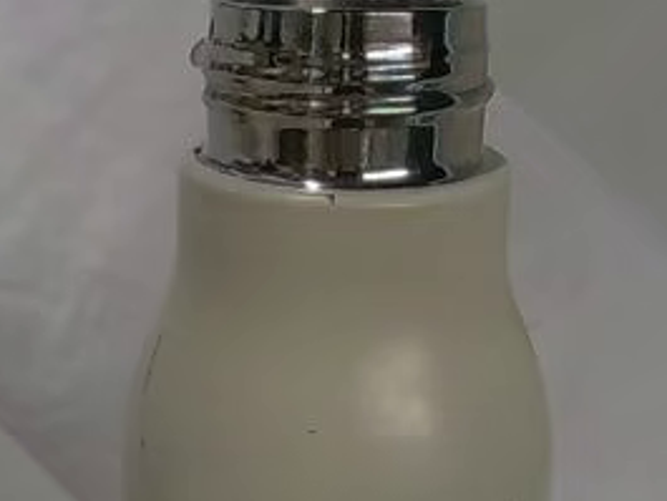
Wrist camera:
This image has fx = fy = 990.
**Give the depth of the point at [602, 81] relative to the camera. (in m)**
Approximately 0.753 m.

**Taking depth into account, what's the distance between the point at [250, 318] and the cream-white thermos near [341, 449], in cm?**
2.1 cm or so.

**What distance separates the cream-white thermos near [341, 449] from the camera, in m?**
0.130 m or so.

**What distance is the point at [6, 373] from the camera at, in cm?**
61.4 cm or so.

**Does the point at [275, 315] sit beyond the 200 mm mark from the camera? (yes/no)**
no

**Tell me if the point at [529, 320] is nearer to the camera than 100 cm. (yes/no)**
yes

